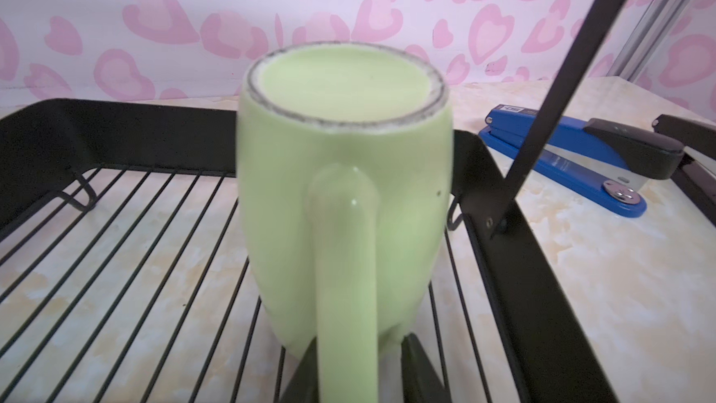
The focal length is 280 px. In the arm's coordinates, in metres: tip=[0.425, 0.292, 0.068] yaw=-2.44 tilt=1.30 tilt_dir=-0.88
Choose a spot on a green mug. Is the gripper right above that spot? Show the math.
Green mug: pixel (344, 125)
Going straight down, the gripper lands at: (359, 351)
Error right in the picture ≈ -0.005 m
Error up in the picture ≈ 0.017 m
Picture right, in the arm's axes = (cos(yaw), sin(yaw)) = (cos(-2.44), sin(-2.44)) = (-0.764, -0.645)
Picture up, in the arm's axes = (-sin(yaw), cos(yaw)) = (0.645, -0.764)
Move = error right · picture right + error up · picture up = -0.005 · (-0.764, -0.645) + 0.017 · (0.645, -0.764) = (0.015, -0.010) m
Goal = tip + move = (0.425, 0.292) + (0.015, -0.010) = (0.440, 0.282) m
Length of the move = √(0.015² + (-0.010)²) = 0.018 m
Lined up (within 0.02 m)? 0.018 < 0.02, so yes
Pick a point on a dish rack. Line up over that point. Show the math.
Dish rack: pixel (103, 185)
Going straight down, the gripper lands at: (359, 351)
Error right in the picture ≈ -0.204 m
Error up in the picture ≈ 0.134 m
Picture right, in the arm's axes = (cos(yaw), sin(yaw)) = (cos(-2.44), sin(-2.44)) = (-0.764, -0.645)
Picture up, in the arm's axes = (-sin(yaw), cos(yaw)) = (0.645, -0.764)
Move = error right · picture right + error up · picture up = -0.204 · (-0.764, -0.645) + 0.134 · (0.645, -0.764) = (0.242, 0.029) m
Goal = tip + move = (0.425, 0.292) + (0.242, 0.029) = (0.667, 0.321) m
Length of the move = √(0.242² + 0.029²) = 0.244 m
Lined up before the move (within 0.02 m)? 0.244 ≥ 0.02, so no
